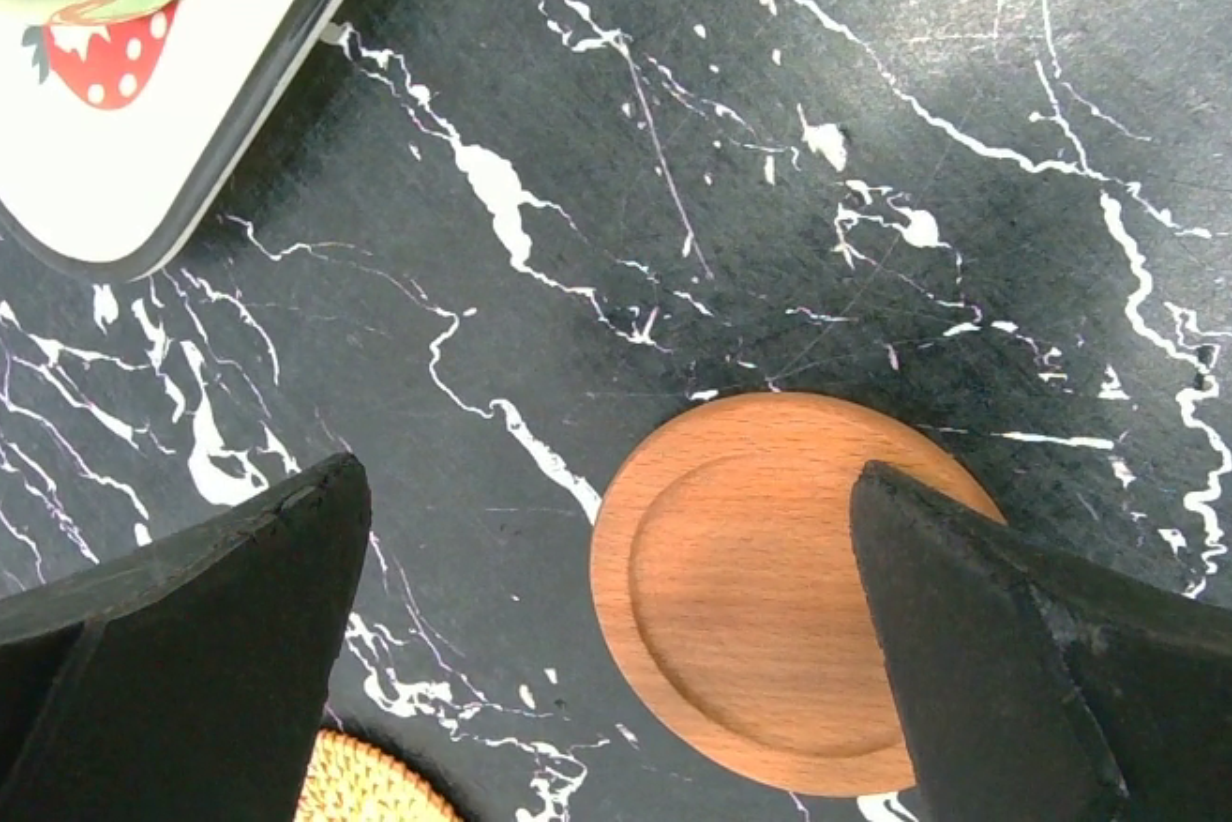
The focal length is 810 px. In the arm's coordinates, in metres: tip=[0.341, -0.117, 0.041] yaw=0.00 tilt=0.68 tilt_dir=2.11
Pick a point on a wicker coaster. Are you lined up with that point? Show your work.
Wicker coaster: at (362, 785)
Where the gripper would land if it went straight down: (647, 438)
Gap right in the picture ~ -0.090 m
Gap up in the picture ~ -0.125 m
Picture right, in the arm's axes = (cos(yaw), sin(yaw)) = (cos(0.00), sin(0.00)) = (1.000, 0.000)
Picture up, in the arm's axes = (-sin(yaw), cos(yaw)) = (0.000, 1.000)
Move = gap right * picture right + gap up * picture up = -0.090 * (1.000, 0.000) + (-0.125) * (0.000, 1.000) = (-0.090, -0.125) m
Goal = tip + move = (0.341, -0.117) + (-0.090, -0.125) = (0.251, -0.242) m
Length of the move = sqrt((-0.090)**2 + (-0.125)**2) = 0.154 m
Lined up (within 0.02 m)? 0.154 >= 0.02, so no
